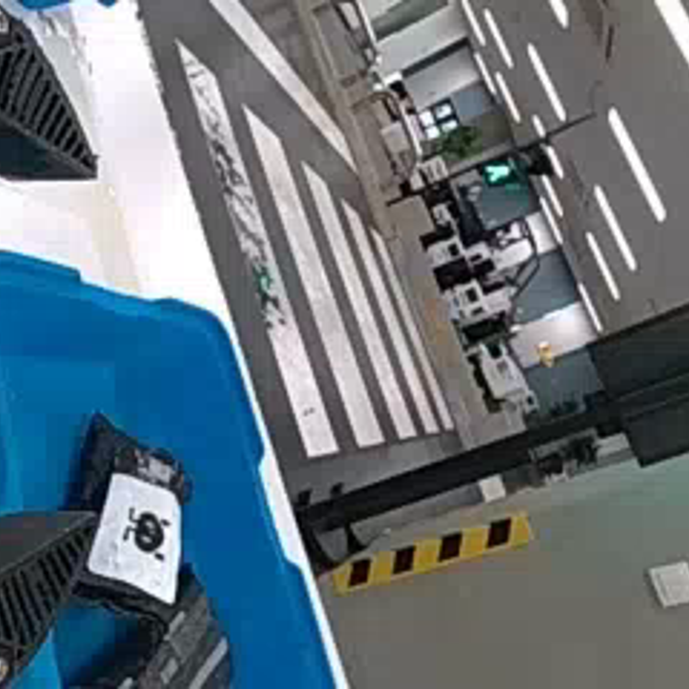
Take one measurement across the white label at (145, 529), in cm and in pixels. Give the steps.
Real span: about 5.8 cm
Endpoints: (130, 584), (157, 488)
Apparent span = sqrt((157 - 130)^2 + (584 - 488)^2) = 100 px
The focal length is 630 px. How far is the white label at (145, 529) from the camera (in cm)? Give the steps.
Depth = focal length * real span / apparent span = 630 * 5.8 / 100 = 36.5 cm
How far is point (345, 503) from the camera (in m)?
1.716
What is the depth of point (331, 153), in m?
6.073
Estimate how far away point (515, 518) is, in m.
2.253
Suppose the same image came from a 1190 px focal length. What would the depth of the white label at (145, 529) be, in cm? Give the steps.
Depth = focal length * real span / apparent span = 1190 * 5.8 / 100 = 69.0 cm
